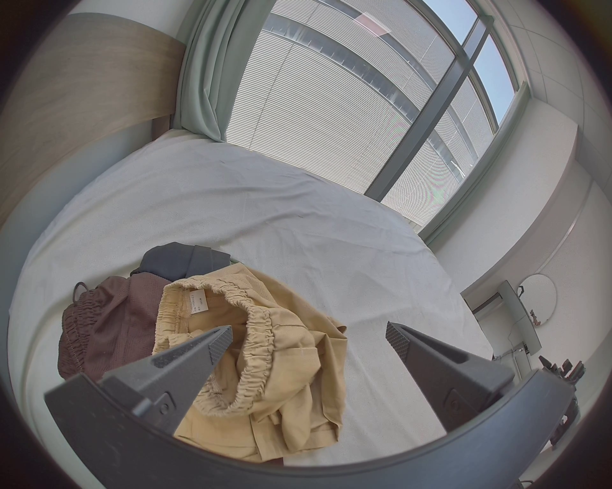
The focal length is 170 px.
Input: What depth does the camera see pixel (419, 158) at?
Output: 1153mm
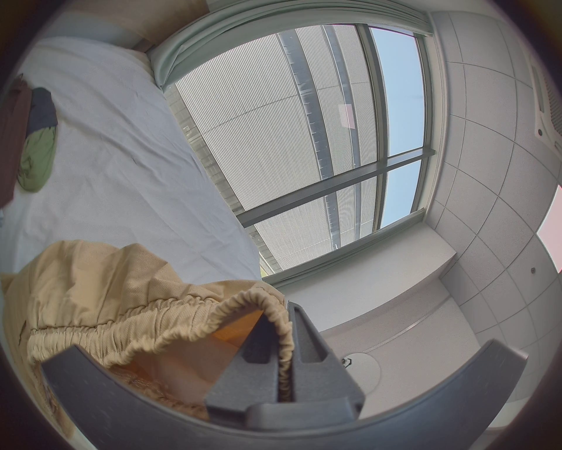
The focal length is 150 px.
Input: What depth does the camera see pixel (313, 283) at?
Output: 1910mm
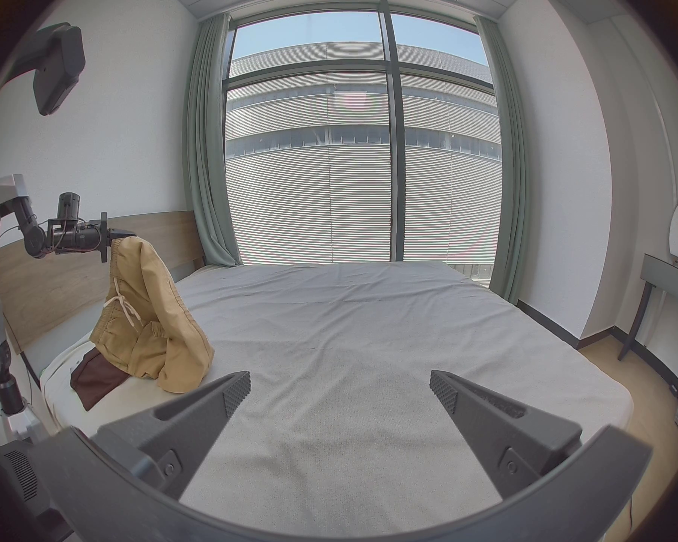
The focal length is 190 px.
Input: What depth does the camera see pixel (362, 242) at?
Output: 1573mm
